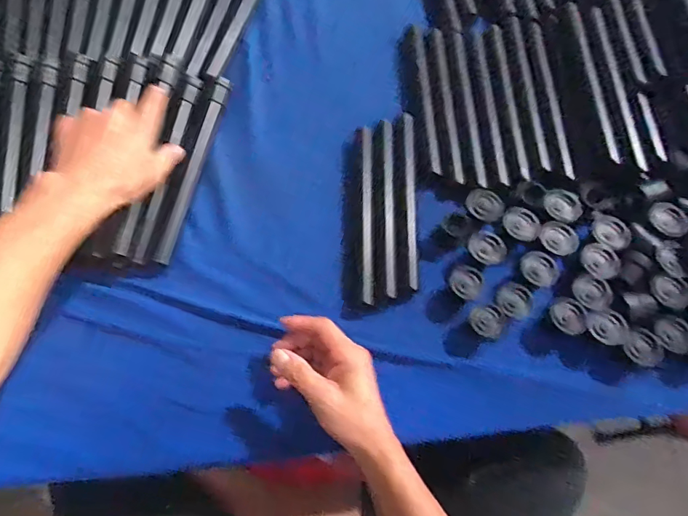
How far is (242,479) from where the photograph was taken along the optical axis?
525 mm

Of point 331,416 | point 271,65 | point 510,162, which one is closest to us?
point 331,416

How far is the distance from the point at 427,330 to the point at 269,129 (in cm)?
31.2

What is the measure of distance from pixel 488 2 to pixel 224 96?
356 mm

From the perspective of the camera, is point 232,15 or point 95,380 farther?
point 232,15

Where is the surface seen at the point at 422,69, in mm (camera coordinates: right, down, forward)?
(93, -227, 577)

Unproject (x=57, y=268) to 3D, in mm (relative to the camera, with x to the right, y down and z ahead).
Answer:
(-248, 10, 378)

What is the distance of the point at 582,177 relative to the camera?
0.516 metres

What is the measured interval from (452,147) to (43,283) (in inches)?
17.60

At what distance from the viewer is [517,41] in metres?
0.591

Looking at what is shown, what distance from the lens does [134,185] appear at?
445 mm

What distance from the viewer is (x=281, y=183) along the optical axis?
55.1 centimetres

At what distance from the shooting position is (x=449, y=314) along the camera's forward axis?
1.577ft

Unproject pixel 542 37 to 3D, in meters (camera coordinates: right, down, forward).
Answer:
(0.239, -0.264, 0.586)

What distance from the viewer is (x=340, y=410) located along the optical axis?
1.260ft

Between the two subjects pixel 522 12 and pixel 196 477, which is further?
pixel 522 12

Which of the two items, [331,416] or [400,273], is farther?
[400,273]

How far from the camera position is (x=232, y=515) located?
508 mm

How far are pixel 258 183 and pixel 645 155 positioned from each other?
428 mm

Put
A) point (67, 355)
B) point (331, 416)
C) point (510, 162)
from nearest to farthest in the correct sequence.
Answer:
point (331, 416) → point (67, 355) → point (510, 162)

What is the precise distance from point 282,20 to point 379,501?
0.597 m

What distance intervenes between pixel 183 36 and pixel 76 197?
28.4 centimetres

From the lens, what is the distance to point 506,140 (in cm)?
54.7
